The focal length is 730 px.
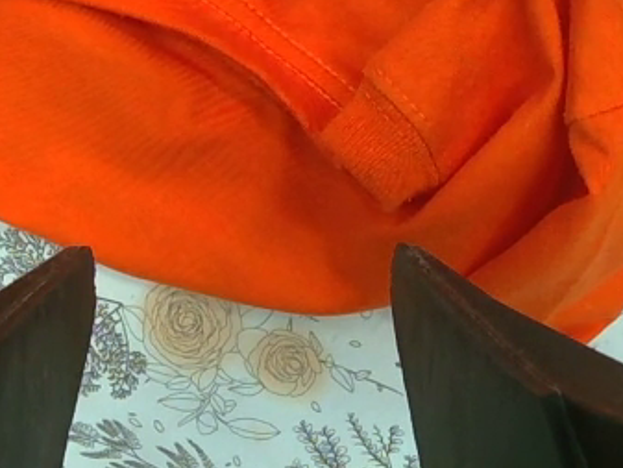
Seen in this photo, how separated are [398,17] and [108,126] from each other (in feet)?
0.354

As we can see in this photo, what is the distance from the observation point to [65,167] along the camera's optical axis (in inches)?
10.27

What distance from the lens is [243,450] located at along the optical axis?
29.6 cm

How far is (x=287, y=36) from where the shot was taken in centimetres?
24.2

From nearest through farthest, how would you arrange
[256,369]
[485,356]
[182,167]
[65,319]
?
[485,356] → [65,319] → [182,167] → [256,369]

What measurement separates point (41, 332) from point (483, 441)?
0.215ft

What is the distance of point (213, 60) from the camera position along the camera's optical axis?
24.2cm

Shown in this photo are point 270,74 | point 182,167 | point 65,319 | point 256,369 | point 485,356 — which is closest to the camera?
point 485,356

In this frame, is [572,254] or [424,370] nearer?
[424,370]

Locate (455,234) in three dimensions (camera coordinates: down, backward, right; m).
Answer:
(0.000, -0.206, 0.040)

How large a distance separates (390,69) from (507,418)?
0.115 metres

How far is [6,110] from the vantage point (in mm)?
252

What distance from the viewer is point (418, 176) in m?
0.197

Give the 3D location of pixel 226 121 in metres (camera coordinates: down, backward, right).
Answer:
(-0.040, -0.251, -0.030)

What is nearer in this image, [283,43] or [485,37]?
[485,37]

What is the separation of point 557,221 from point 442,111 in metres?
0.040

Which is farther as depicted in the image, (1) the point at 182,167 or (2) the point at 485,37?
(1) the point at 182,167

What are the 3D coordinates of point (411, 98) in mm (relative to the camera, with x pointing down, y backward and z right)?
(-35, -186, 25)

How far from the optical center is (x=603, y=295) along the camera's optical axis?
0.234 m

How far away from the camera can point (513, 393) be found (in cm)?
8.6

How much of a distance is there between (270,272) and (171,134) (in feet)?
0.196

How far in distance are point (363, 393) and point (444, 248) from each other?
0.096m

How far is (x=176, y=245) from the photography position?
0.862 ft
